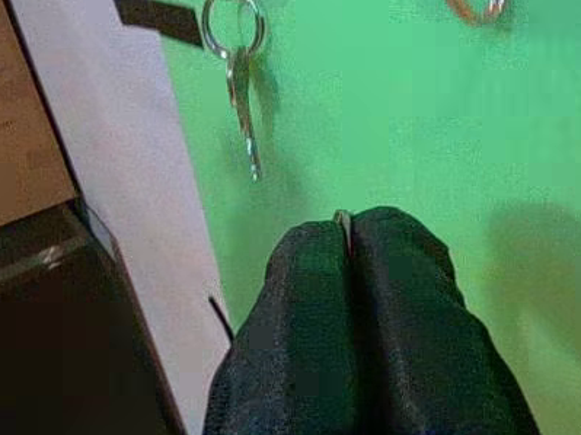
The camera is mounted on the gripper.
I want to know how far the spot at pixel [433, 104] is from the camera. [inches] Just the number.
5.2

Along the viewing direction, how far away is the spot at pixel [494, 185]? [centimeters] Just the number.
12.7

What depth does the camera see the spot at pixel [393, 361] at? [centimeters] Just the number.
6.5

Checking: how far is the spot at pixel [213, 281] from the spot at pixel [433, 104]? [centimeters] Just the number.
26.3

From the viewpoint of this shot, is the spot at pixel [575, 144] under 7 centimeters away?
No

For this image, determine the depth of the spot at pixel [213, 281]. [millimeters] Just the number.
374

